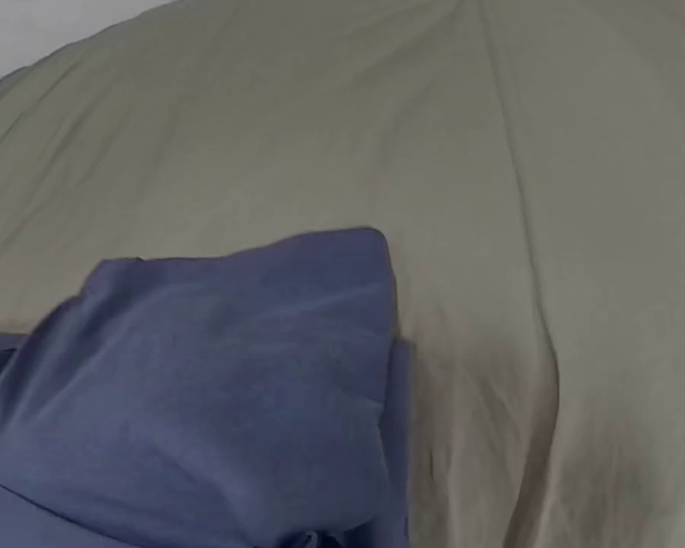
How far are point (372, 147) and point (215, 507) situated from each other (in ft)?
0.742

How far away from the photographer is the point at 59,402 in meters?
0.165

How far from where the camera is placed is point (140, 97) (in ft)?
1.373

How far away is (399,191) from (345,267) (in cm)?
6.8

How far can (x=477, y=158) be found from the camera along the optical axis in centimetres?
25.5

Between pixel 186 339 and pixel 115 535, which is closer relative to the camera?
pixel 115 535

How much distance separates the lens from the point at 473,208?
22.9 cm

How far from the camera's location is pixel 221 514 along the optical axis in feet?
0.433

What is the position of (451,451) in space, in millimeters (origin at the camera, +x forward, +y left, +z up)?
(149, -42, -65)

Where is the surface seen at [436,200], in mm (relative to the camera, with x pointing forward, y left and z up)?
(236, -52, 41)

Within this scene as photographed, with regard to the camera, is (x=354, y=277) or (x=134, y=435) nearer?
(x=134, y=435)

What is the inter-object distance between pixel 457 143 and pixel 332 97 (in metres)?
0.113

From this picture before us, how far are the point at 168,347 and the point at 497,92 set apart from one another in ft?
0.939

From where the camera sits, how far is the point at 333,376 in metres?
0.157

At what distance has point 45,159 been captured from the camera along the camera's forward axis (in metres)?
0.387

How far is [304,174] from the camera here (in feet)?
0.878

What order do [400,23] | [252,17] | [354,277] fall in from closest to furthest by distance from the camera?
1. [354,277]
2. [400,23]
3. [252,17]

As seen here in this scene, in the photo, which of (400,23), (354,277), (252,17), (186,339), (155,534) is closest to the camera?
(155,534)

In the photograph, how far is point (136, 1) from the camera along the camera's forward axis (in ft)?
3.085

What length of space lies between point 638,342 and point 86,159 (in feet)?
1.427

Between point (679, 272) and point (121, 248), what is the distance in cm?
32.6

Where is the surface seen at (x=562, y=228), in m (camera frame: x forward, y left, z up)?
(0.212, -0.116, 0.028)

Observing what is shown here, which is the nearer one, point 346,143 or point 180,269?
point 180,269
